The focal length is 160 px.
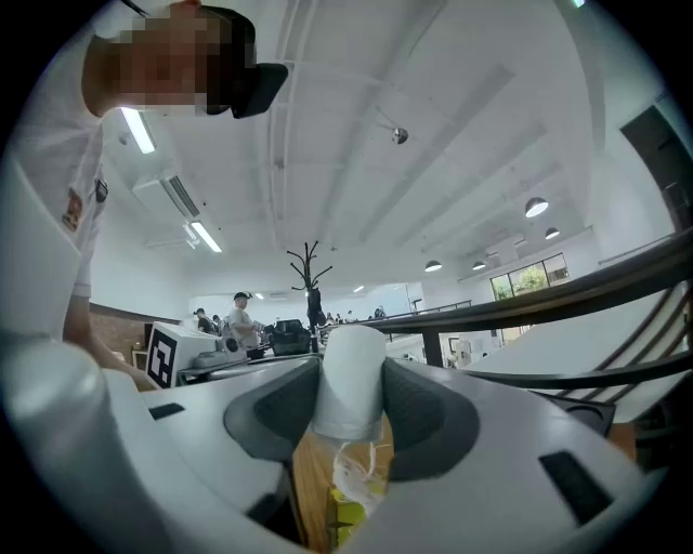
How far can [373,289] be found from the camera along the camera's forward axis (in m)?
6.723

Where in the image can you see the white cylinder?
(352, 373)

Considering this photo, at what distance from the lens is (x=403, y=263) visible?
22.573ft

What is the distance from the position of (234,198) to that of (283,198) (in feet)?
3.851

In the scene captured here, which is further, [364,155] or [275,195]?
[275,195]

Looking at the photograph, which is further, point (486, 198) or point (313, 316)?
point (486, 198)

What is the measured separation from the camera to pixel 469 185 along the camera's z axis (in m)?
3.787

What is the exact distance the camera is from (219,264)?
480.3 centimetres

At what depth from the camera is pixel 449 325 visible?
0.506m

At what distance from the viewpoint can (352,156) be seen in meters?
2.884

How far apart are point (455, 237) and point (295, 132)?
6672 millimetres

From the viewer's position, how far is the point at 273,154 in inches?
91.70

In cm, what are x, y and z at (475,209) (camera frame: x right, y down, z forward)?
(448.0, -254.9, 463.9)

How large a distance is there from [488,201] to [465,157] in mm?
2364

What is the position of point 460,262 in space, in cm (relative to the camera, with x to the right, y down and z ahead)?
(613.0, -106.5, 790.8)

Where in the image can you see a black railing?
(520, 302)

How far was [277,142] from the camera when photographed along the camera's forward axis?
224.3cm

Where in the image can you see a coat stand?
(304, 273)

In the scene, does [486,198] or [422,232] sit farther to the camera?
[422,232]

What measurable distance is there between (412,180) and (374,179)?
3.283 feet
